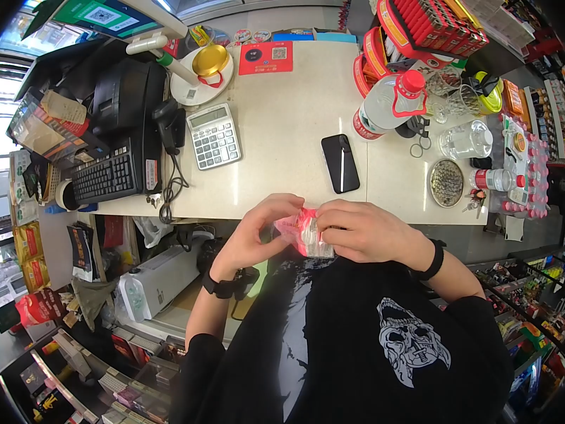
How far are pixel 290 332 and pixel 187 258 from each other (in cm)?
110.3

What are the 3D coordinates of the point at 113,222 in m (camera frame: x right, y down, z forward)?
(-0.901, 0.052, 0.906)

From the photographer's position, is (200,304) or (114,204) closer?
(200,304)

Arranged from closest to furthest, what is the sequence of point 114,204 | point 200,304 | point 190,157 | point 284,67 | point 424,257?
1. point 424,257
2. point 200,304
3. point 284,67
4. point 190,157
5. point 114,204

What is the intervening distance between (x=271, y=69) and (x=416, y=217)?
60.8 cm

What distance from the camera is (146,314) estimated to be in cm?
75.7

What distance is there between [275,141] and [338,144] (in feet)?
0.550

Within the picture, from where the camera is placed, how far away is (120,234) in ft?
3.216

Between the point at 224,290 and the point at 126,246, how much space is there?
102.5 centimetres

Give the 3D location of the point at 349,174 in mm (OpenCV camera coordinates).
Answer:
(178, -100, 556)

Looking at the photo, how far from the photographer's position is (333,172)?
0.558 m

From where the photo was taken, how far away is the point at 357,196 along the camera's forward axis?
56.8cm

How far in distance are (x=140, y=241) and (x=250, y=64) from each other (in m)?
1.077

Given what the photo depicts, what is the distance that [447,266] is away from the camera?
25.6 centimetres

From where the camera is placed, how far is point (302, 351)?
207mm

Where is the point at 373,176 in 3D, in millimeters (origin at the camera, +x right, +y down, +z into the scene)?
(252, -98, 559)

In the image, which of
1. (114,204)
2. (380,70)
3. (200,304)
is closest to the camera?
(200,304)

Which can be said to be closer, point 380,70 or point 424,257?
point 424,257

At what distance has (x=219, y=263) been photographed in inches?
12.79

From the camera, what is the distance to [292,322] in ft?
0.850

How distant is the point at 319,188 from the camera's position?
0.569 meters

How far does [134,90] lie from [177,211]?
0.401 metres

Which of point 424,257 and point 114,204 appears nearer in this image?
point 424,257
